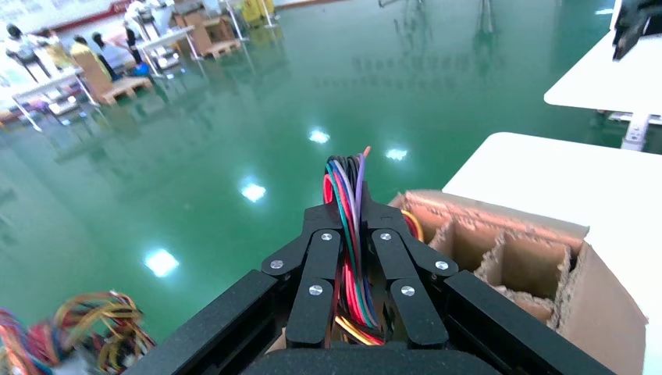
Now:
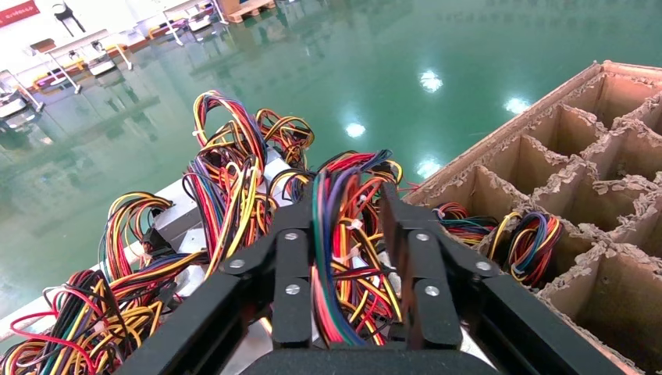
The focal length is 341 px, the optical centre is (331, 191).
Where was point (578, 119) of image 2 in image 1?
hidden
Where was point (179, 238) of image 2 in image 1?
out of view
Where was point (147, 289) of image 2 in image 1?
out of view
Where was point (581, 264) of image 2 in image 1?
out of view
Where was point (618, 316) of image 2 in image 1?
out of view
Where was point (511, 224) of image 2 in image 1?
out of view
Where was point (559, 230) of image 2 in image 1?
out of view
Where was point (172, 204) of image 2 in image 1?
out of view
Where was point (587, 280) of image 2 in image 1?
out of view
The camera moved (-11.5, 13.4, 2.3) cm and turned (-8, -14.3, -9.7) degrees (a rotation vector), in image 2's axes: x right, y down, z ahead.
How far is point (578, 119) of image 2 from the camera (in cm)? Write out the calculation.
In image 1: hidden, so can't triangulate
Depth ~ 43.6 cm
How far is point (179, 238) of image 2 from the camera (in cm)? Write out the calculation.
In image 1: out of view, so can't triangulate
Depth ~ 40.8 cm
